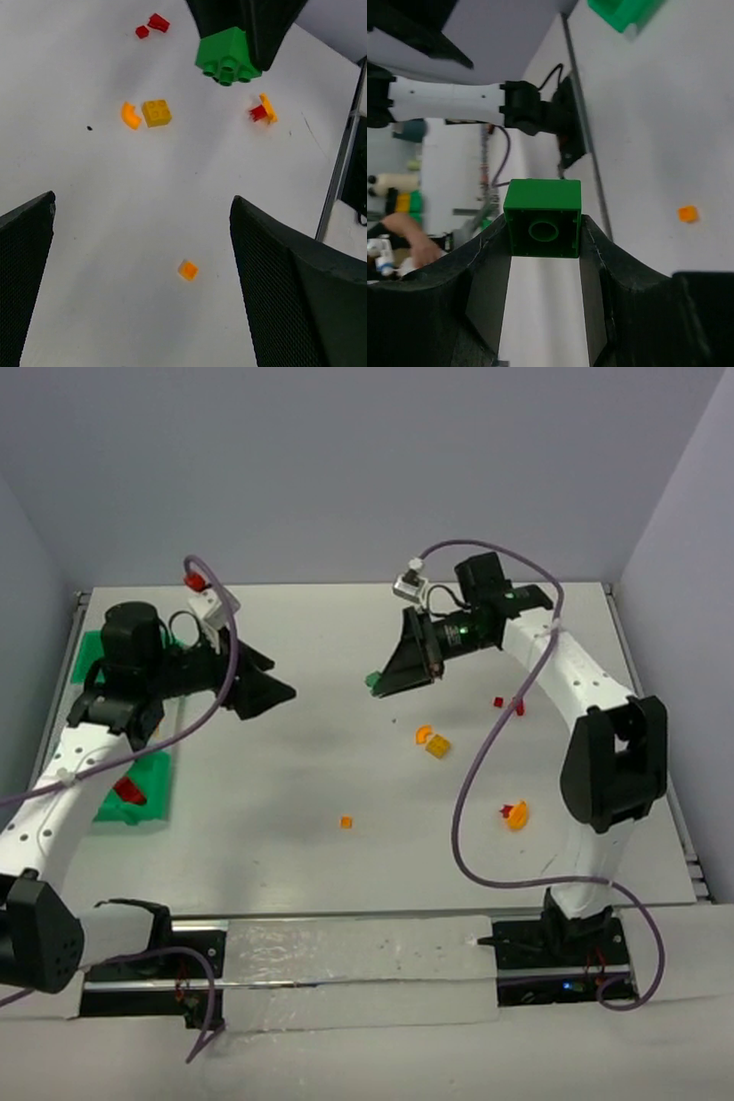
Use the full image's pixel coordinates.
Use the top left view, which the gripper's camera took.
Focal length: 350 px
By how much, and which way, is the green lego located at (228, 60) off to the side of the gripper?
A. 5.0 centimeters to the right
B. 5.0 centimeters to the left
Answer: A. 5.0 centimeters to the right
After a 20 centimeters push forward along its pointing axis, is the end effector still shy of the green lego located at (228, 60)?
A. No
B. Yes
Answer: A. No
